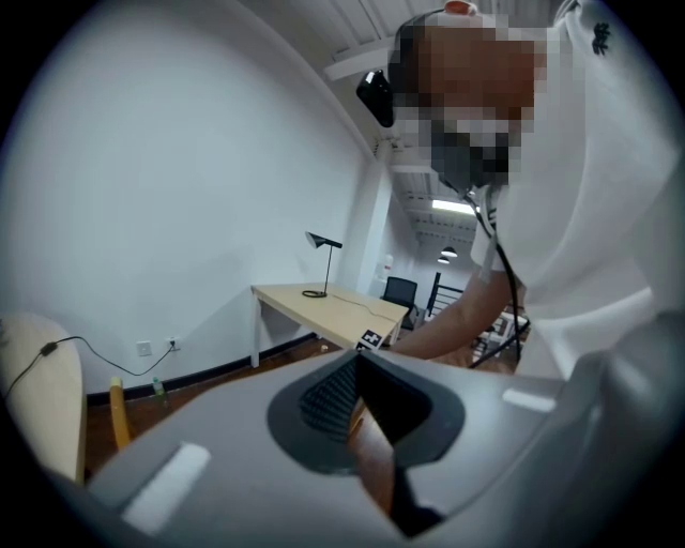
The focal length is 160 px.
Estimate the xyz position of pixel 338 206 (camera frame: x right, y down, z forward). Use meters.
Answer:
(-0.086, -0.710, 1.724)

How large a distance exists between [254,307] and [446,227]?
5.25 metres

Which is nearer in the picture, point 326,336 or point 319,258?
point 326,336

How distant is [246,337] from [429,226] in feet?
17.20

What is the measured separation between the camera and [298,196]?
124.2 cm

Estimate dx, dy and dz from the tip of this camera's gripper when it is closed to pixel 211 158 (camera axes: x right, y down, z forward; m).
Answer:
(-0.769, -0.679, 0.532)

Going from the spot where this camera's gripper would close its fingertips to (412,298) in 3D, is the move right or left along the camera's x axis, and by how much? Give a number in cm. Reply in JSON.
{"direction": "right", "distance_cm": 94.0}

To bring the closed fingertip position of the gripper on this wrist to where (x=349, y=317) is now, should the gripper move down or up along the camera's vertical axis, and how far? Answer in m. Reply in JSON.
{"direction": "down", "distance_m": 0.227}

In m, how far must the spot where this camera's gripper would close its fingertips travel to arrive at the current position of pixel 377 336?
0.35

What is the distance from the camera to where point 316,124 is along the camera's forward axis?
3.739 feet

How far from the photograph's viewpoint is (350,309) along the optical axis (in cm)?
106.9

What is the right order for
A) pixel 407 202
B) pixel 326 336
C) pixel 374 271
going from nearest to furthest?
pixel 326 336
pixel 374 271
pixel 407 202

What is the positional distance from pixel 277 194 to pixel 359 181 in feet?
4.06

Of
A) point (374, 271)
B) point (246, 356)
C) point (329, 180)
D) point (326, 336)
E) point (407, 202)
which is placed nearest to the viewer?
point (326, 336)

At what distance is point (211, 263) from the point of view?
2.655 feet

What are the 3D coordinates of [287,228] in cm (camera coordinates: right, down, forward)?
(-47.6, -33.3, 123.6)

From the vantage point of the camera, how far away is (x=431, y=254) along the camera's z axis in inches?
187.76

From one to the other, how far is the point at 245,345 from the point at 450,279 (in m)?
5.29

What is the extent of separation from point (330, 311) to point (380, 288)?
6.360ft

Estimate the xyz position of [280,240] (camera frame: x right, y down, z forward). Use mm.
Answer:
(-516, -233, 1210)

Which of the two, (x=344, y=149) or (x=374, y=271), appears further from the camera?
(x=374, y=271)

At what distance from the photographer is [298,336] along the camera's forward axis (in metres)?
1.62

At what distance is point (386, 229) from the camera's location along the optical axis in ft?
10.63

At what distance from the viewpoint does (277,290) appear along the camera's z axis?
1.11 m

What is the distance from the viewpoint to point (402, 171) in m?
2.17

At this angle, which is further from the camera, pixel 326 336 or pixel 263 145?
pixel 263 145

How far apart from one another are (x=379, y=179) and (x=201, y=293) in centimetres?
221.2
